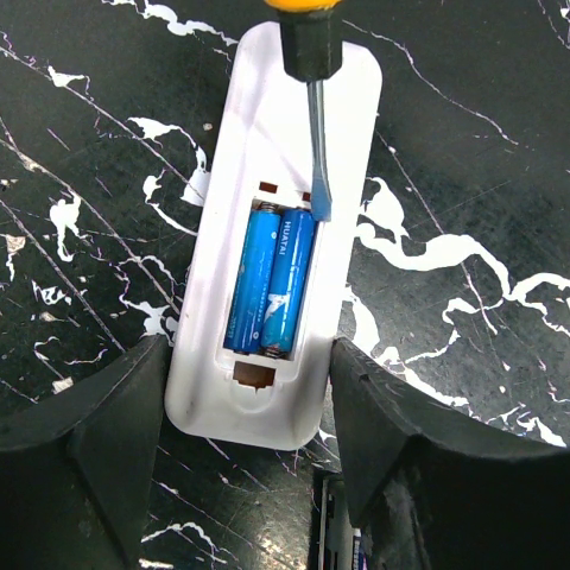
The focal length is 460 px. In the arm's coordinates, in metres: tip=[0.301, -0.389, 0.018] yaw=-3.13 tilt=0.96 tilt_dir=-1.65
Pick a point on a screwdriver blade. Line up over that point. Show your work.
Screwdriver blade: at (316, 143)
Where the gripper would land: (247, 349)
Offset right in the image ~ 0.014 m
Offset up in the image ~ 0.054 m
Image right, in the arm's axes = (cos(yaw), sin(yaw)) = (cos(-3.13), sin(-3.13)) = (-1.000, -0.012)
Image up, in the arm's axes = (-sin(yaw), cos(yaw)) = (0.012, -1.000)
Move = offset right * image right + offset up * image up = 0.014 * (-1.000, -0.012) + 0.054 * (0.012, -1.000) = (-0.013, -0.054) m
Goal = tip + move = (0.301, -0.389) + (-0.013, -0.054) = (0.288, -0.443) m
Distance to move = sqrt((-0.013)**2 + (-0.054)**2) = 0.056 m
Lined up already (within 0.02 m)? 0.056 >= 0.02, so no
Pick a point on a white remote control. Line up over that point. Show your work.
White remote control: at (254, 406)
Where the gripper would land: (247, 349)
Offset right in the image ~ 0.001 m
Offset up in the image ~ -0.017 m
Image right, in the arm's axes = (cos(yaw), sin(yaw)) = (cos(-3.13), sin(-3.13)) = (-1.000, -0.012)
Image up, in the arm's axes = (-sin(yaw), cos(yaw)) = (0.012, -1.000)
Move = offset right * image right + offset up * image up = 0.001 * (-1.000, -0.012) + (-0.017) * (0.012, -1.000) = (-0.001, 0.017) m
Goal = tip + move = (0.301, -0.389) + (-0.001, 0.017) = (0.300, -0.372) m
Distance to move = sqrt((-0.001)**2 + 0.017**2) = 0.017 m
Lined up already (within 0.02 m)? 0.017 < 0.02, so yes
